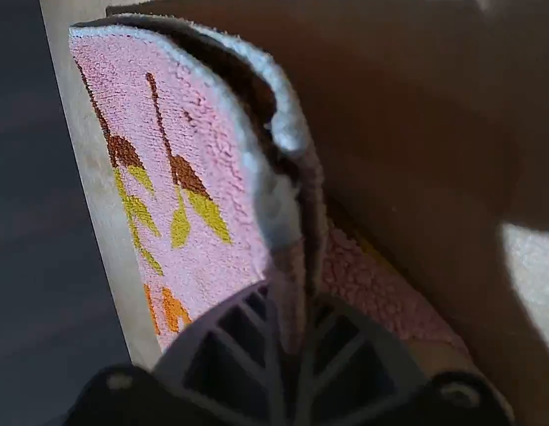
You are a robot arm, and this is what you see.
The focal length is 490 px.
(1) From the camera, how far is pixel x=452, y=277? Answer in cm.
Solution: 14.5 cm
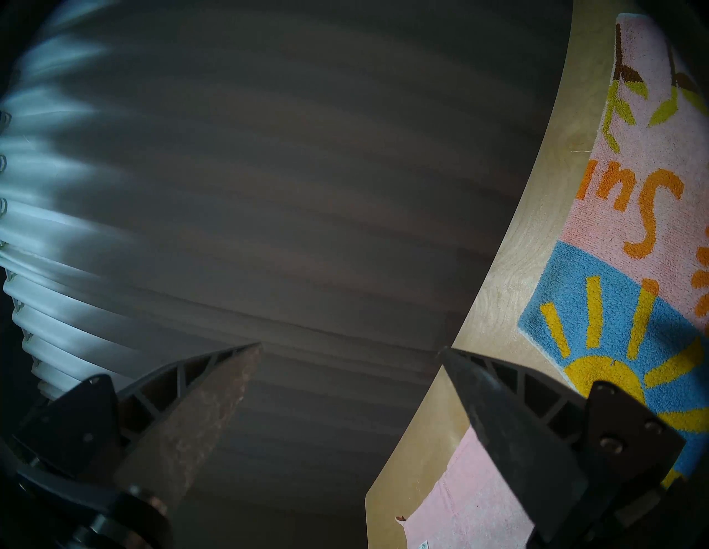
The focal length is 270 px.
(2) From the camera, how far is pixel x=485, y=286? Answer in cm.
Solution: 38.8 cm
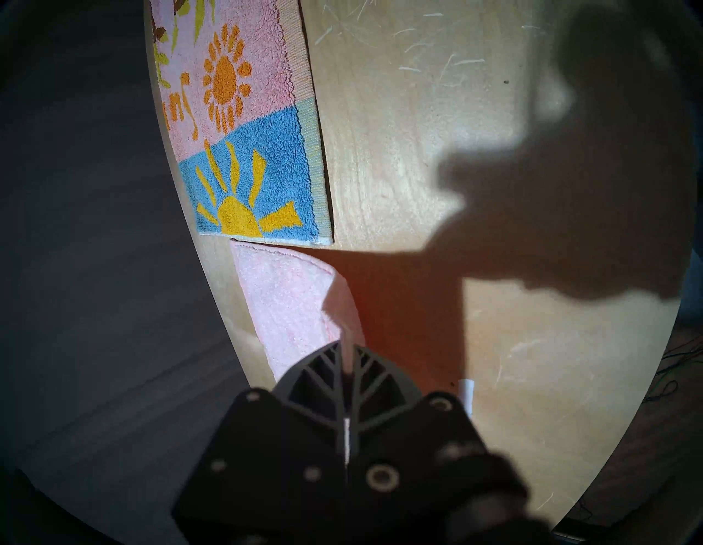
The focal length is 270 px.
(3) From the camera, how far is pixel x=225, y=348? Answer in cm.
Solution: 111.4 cm
